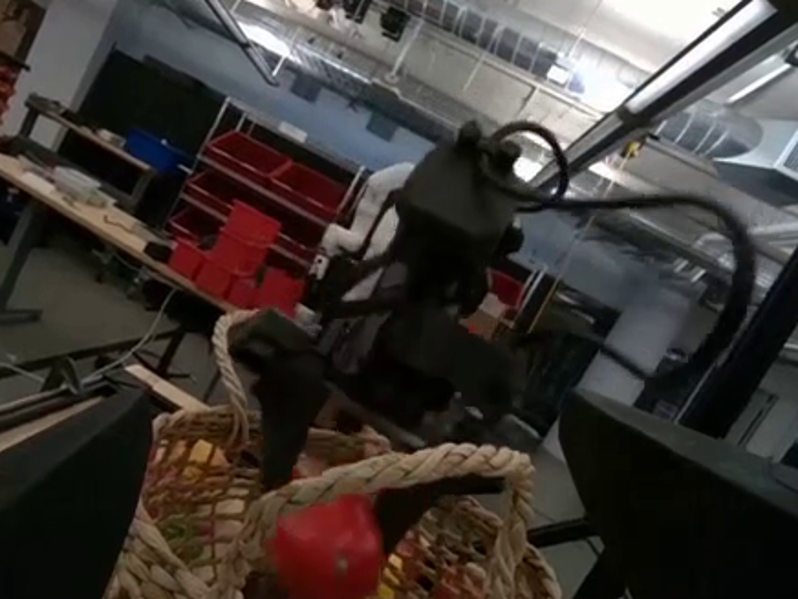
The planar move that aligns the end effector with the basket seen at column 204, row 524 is 3.8 inches left and 10.0 inches down.
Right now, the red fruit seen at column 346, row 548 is 8.2 inches from the gripper tips.
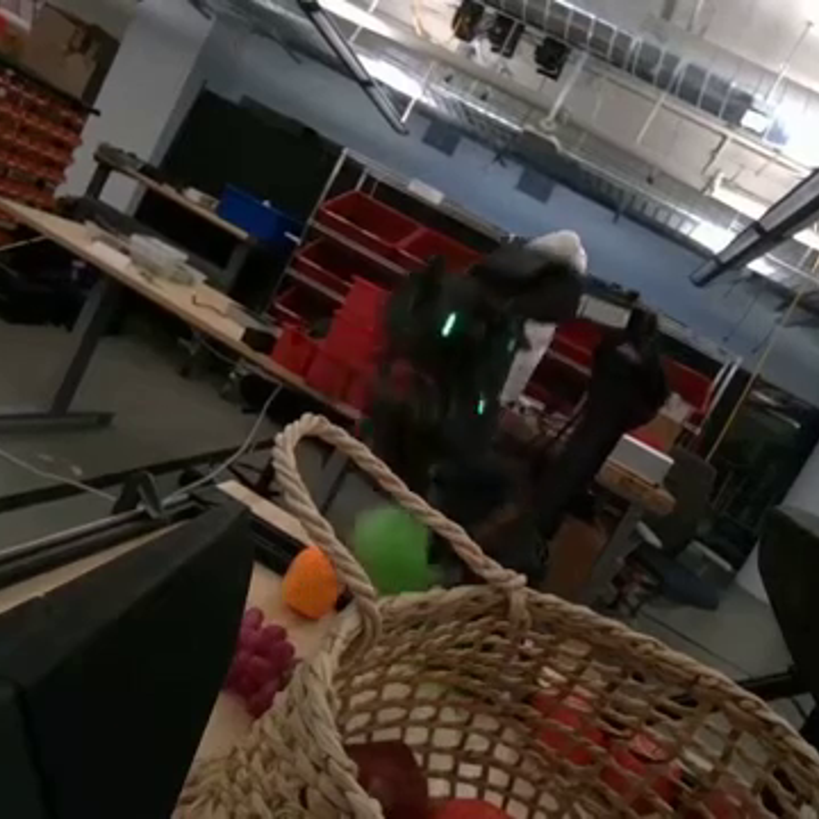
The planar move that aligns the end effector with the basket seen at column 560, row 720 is 2.2 inches right and 10.8 inches down.
